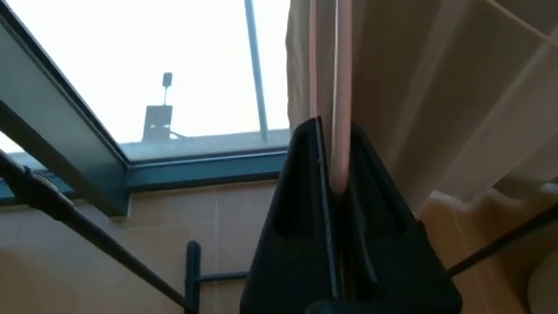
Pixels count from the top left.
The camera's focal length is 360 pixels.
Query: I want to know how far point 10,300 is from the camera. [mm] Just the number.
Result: 1124
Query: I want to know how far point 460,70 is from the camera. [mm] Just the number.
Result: 693
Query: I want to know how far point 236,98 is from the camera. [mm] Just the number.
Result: 1194
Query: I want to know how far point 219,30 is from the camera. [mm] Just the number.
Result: 951
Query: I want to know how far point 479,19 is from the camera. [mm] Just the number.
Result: 598
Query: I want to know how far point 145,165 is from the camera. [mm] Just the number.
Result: 1386
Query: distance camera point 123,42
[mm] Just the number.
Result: 970
